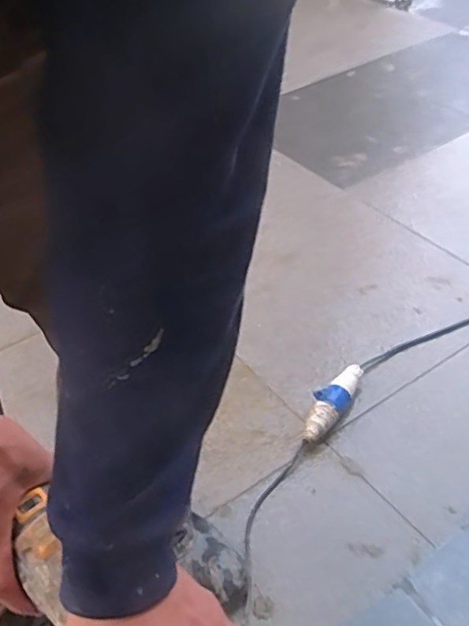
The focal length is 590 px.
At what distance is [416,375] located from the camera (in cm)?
113.2

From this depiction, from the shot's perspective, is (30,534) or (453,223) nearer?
(30,534)

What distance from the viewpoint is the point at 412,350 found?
3.913 ft

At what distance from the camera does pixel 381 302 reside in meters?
1.296

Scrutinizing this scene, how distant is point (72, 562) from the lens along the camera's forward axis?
302mm

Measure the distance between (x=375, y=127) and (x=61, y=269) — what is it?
5.746 ft

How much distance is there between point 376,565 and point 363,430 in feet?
0.852

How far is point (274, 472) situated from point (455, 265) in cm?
69.3

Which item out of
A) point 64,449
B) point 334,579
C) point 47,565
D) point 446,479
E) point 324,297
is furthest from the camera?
point 324,297

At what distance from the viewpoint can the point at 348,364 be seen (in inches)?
45.50

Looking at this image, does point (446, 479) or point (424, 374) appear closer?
point (446, 479)

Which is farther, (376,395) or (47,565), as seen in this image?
(376,395)

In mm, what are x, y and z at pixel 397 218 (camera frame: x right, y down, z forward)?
(417, -237, 1545)

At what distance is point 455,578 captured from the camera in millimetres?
459

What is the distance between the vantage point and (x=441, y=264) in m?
1.392

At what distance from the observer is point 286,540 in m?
0.917

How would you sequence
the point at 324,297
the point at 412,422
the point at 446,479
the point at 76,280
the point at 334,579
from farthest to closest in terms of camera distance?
the point at 324,297
the point at 412,422
the point at 446,479
the point at 334,579
the point at 76,280

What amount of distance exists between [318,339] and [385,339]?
5.30 inches

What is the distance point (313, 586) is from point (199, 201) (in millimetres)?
775

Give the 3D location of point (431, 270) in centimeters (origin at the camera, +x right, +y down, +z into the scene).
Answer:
(45.4, -9.5, 138.0)

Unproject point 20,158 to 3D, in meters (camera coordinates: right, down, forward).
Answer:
(-0.152, -0.108, 0.427)

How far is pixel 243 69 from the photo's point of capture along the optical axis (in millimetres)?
225

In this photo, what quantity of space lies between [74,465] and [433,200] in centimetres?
148.7
